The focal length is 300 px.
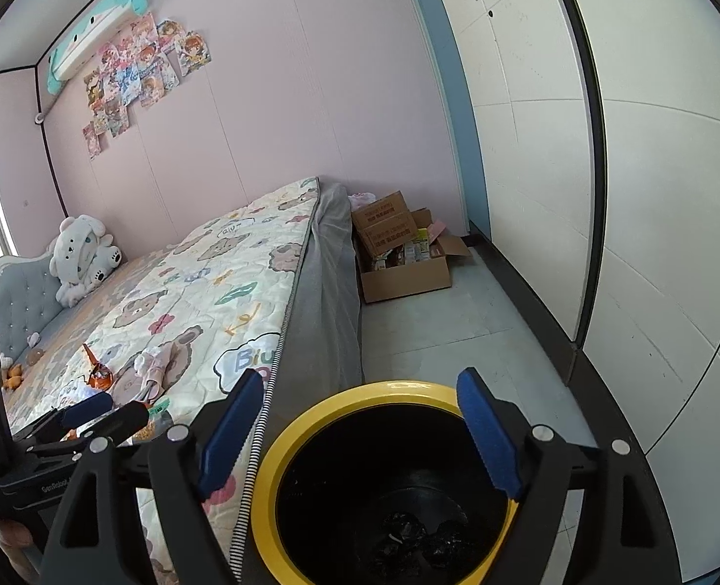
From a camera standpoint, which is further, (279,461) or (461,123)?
(461,123)

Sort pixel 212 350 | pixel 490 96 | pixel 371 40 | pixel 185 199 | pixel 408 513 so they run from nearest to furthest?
pixel 408 513
pixel 212 350
pixel 490 96
pixel 371 40
pixel 185 199

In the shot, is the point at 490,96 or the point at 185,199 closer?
the point at 490,96

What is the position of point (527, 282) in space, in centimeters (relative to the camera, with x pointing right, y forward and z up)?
(60.9, 97.9, 3.7)

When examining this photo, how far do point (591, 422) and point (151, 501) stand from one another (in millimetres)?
963

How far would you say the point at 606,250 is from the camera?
0.48 metres

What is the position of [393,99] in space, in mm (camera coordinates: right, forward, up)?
(173, 1334, 1004)

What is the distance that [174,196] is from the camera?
1615 mm

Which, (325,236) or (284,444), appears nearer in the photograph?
(284,444)

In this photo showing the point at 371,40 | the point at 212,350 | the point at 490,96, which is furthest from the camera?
the point at 371,40

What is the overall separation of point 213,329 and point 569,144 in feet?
2.79

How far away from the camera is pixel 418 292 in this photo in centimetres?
147.2

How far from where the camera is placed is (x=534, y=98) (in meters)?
0.56

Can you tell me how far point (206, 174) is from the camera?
1.55 metres

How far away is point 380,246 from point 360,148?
1.796 ft

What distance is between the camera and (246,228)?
1.22 metres

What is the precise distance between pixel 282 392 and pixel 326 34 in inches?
65.18

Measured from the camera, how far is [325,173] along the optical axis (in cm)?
156.6

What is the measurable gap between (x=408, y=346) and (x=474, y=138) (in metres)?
0.93

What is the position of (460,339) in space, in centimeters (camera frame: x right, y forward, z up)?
(39.3, 113.2, -18.3)

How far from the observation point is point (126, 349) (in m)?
0.56

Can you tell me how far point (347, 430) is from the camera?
1.146 feet

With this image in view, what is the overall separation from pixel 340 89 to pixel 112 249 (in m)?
1.95
